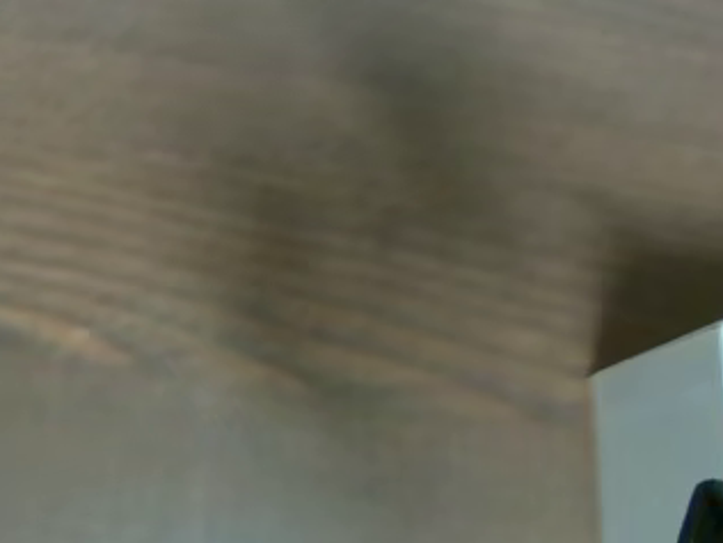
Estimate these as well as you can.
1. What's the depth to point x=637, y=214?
33.6 centimetres
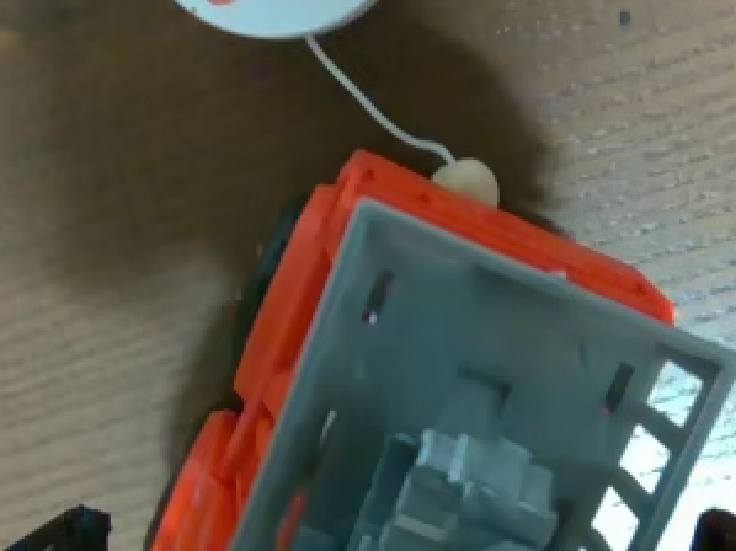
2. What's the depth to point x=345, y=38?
14.3 centimetres
